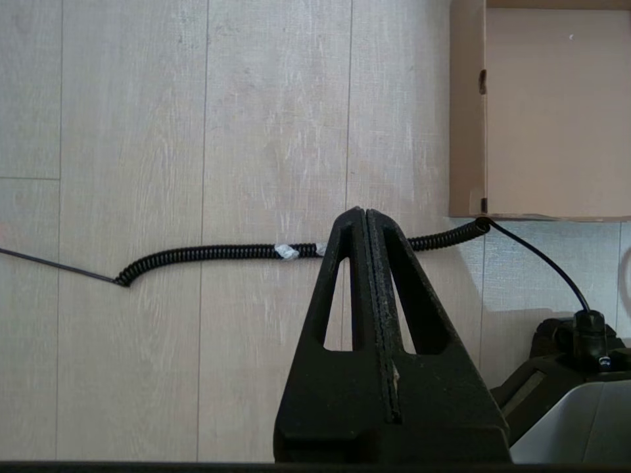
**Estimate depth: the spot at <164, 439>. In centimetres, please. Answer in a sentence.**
The distance from the camera to the spot at <164, 439> is 64.3 cm.

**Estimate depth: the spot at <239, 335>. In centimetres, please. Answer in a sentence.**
The distance from the camera to the spot at <239, 335> is 64.0 cm.

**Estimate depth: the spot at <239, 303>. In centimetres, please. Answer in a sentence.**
The distance from the camera to the spot at <239, 303> is 63.9 cm.

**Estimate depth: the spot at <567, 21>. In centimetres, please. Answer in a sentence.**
The distance from the camera to the spot at <567, 21> is 62.4 cm.

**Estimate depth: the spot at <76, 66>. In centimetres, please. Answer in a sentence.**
The distance from the camera to the spot at <76, 66> is 62.6 cm.

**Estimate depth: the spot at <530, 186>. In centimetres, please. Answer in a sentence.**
The distance from the camera to the spot at <530, 186> is 62.7 cm.

